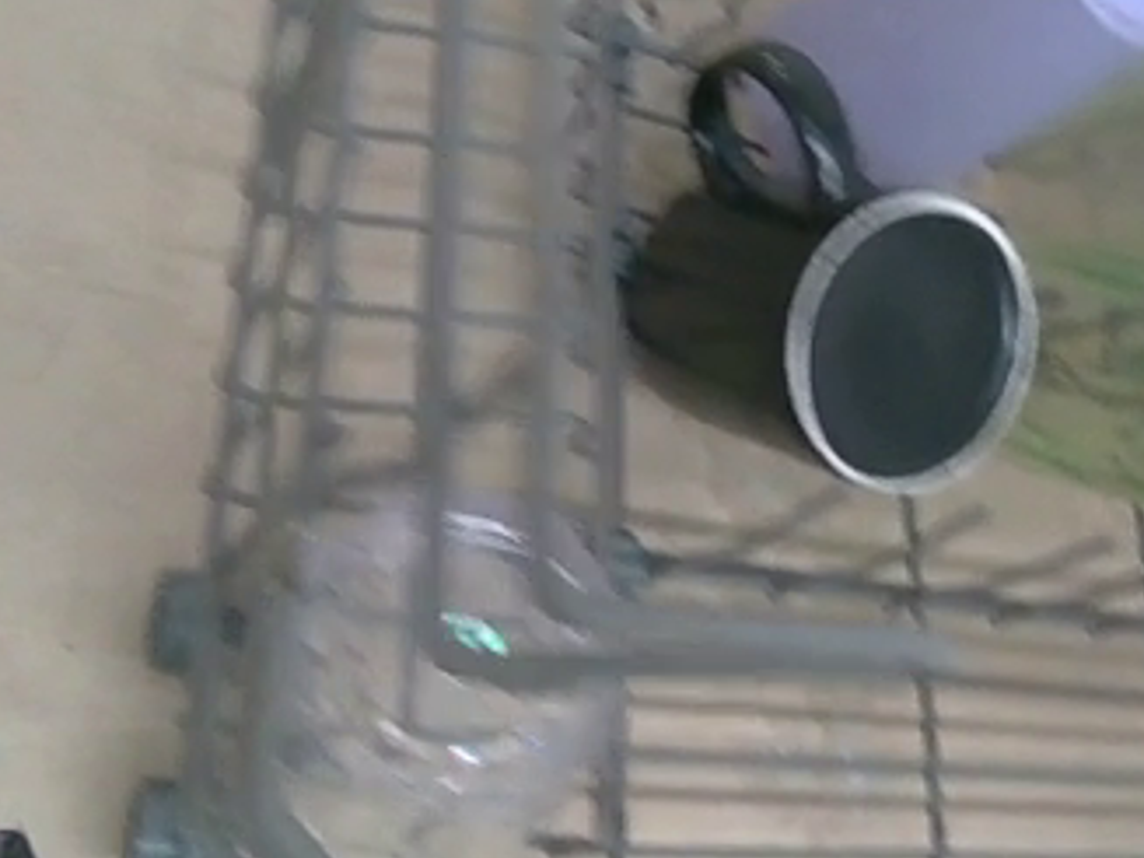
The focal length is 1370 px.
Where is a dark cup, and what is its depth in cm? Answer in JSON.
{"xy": [865, 344], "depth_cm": 35.5}
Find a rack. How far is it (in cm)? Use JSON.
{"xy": [1005, 723], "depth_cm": 48.6}
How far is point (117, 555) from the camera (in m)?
0.36
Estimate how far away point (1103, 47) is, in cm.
38.8
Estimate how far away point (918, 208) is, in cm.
35.2
